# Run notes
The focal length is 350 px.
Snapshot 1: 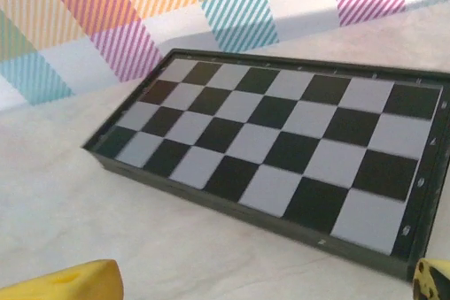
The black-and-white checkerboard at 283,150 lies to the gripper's right.
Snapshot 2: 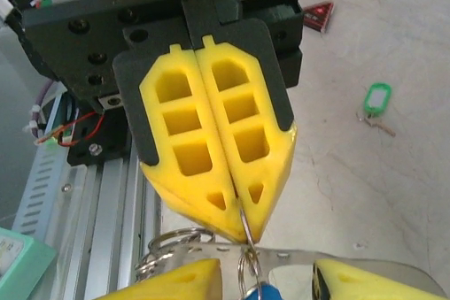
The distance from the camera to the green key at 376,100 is 14.2 in.
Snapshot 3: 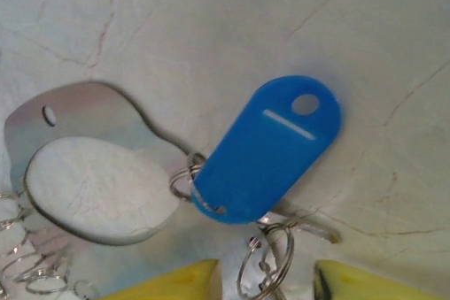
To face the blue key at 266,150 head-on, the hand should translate 0.0 in to the left and 1.4 in up.
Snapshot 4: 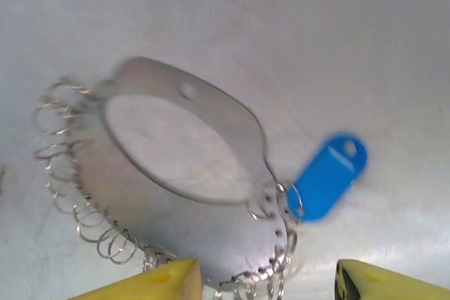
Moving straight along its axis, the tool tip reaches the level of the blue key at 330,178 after 3.0 in.
